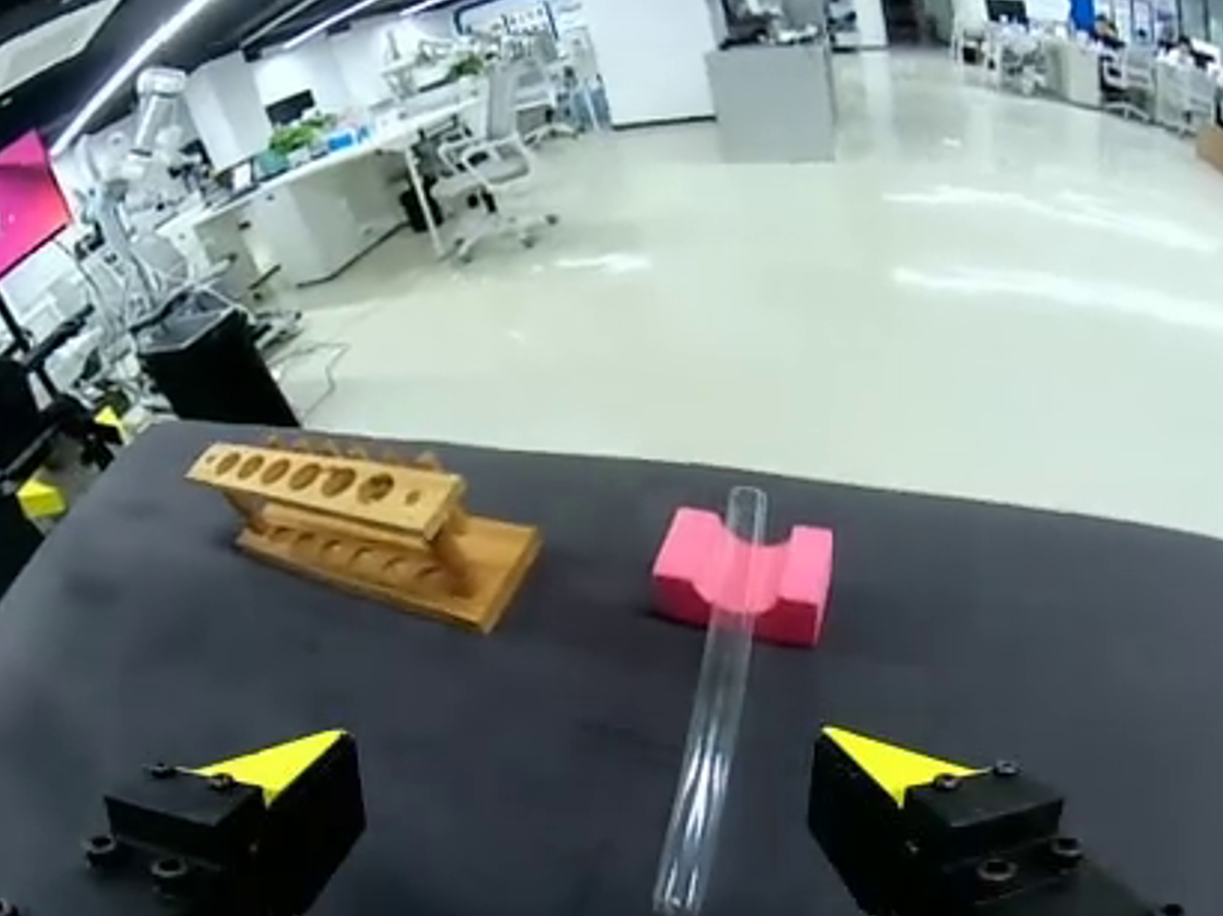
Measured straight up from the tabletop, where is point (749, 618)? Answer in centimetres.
~1.6 centimeters.
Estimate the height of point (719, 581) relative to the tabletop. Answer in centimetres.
~2.8 centimeters.
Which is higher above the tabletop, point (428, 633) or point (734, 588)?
Point (734, 588).
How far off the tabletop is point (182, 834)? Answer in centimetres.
~20.3 centimeters.
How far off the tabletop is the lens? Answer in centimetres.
~26.1 centimeters.
